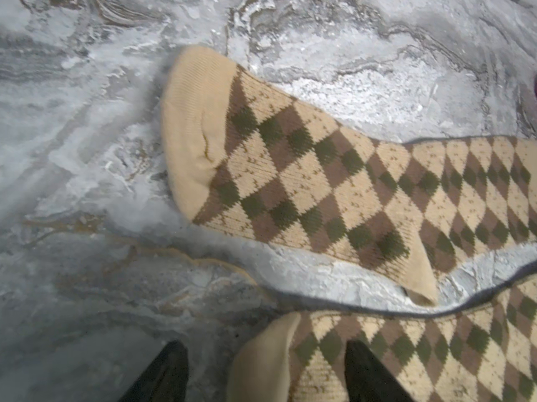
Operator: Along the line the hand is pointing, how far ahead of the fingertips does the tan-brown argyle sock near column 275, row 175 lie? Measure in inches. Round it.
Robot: 3 inches.
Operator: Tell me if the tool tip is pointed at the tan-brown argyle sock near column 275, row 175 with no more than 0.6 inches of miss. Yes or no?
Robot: No.
